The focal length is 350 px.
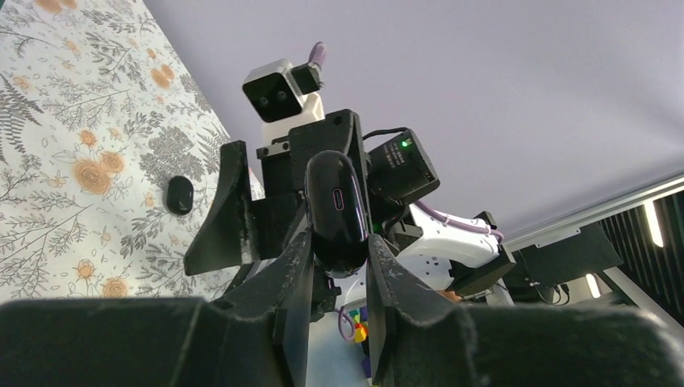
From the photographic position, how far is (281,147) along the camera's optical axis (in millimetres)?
287

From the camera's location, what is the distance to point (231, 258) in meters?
0.248

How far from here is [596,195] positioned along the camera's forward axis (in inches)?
30.70

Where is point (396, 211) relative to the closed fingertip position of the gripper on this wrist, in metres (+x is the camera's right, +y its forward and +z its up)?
(0.058, 0.221, 0.003)

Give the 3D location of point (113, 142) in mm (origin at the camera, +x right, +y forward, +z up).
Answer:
(-311, 464, 74)

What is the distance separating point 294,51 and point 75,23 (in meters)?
0.367

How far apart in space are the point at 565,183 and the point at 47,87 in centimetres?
93.3

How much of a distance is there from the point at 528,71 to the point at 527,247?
455 mm

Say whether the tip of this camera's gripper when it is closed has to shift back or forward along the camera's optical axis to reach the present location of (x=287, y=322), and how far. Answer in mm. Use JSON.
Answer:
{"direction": "back", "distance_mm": 75}

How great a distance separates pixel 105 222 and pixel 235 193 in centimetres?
24.1

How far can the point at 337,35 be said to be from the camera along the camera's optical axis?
702 mm

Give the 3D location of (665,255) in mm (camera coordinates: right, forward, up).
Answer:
(3127, 3339, -564)

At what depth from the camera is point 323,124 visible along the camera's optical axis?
0.838 feet

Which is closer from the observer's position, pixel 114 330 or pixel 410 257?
pixel 114 330

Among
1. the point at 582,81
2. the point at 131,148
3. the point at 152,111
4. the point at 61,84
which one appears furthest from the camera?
the point at 582,81

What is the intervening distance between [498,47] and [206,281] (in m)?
0.686

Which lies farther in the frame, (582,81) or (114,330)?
(582,81)

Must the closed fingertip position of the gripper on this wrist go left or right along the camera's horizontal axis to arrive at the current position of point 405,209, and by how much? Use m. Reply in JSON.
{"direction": "right", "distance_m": 0.068}

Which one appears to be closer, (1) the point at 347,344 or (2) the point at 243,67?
(2) the point at 243,67

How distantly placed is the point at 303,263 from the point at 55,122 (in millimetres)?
450

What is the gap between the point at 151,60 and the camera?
2.038 feet

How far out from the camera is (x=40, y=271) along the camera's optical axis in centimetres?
32.2

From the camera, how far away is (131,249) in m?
0.420

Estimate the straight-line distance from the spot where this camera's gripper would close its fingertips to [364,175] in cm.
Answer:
11.1

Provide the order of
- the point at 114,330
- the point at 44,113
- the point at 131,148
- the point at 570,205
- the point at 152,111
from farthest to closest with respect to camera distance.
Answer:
the point at 570,205
the point at 152,111
the point at 131,148
the point at 44,113
the point at 114,330

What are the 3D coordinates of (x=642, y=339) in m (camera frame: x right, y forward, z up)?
(0.027, 0.032, -0.013)

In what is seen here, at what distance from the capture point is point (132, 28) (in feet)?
1.997
